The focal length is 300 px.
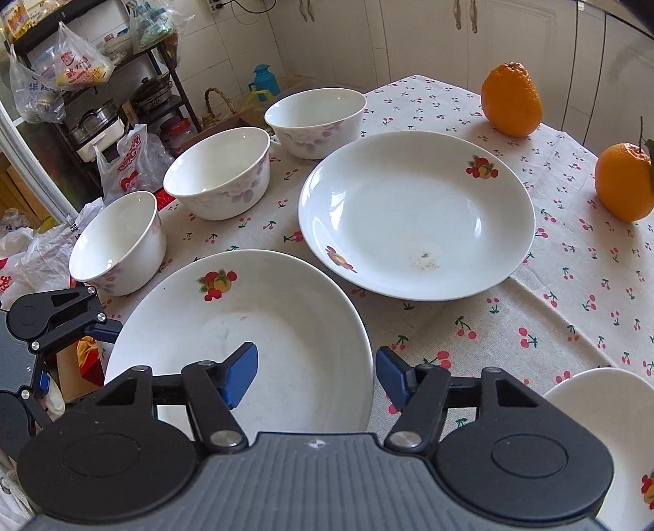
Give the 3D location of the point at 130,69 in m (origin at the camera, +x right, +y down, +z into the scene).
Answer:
(-0.949, -1.074, 1.048)

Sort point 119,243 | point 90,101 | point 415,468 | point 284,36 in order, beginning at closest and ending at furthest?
point 415,468 → point 119,243 → point 90,101 → point 284,36

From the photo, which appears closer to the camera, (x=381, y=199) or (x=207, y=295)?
(x=207, y=295)

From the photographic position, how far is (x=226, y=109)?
1.497 m

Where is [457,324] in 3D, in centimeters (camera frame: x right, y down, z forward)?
(9.1, 2.9, 18.1)

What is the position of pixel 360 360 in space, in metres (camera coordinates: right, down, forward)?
(0.022, 0.041, 0.151)

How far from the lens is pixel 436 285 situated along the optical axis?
193 millimetres

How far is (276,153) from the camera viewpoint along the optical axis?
333mm

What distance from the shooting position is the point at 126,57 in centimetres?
79.0

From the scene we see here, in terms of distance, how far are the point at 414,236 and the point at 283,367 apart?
0.454ft

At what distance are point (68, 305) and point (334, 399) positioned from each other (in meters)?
0.210

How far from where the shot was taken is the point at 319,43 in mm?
1198

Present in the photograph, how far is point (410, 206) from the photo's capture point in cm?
24.7

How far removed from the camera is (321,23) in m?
1.073

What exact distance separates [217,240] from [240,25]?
5.637 feet

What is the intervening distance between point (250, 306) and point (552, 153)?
0.370m

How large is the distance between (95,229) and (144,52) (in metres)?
1.143

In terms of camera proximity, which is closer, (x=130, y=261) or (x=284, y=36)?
(x=130, y=261)

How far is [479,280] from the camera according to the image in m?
0.172

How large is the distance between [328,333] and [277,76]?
1.931 meters

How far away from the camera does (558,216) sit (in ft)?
0.693

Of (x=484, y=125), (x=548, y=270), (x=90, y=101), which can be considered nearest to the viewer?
(x=548, y=270)

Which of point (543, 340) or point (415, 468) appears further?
point (543, 340)
